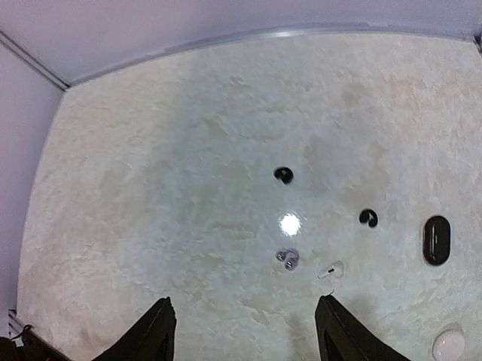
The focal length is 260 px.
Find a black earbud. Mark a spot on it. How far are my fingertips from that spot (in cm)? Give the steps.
Where the fingertips would meet: at (245, 311), depth ≈ 9.3 cm
Black earbud: at (283, 175), depth ≈ 36.2 cm
Ahead = object depth − fingertip depth = 36.2 − 9.3 = 26.9 cm
Right of the fingertips ≈ 5.8 cm
Down from the fingertips ≈ -5.8 cm
Distance = √(ahead² + right² + down²) = √(26.9² + 5.8² + (-5.8)²) = 28.1 cm
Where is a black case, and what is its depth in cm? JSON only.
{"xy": [436, 240], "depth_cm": 25.9}
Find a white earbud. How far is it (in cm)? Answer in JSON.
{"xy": [330, 270], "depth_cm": 30.7}
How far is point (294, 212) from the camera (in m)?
0.346
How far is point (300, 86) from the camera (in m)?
0.408
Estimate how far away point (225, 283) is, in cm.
34.0
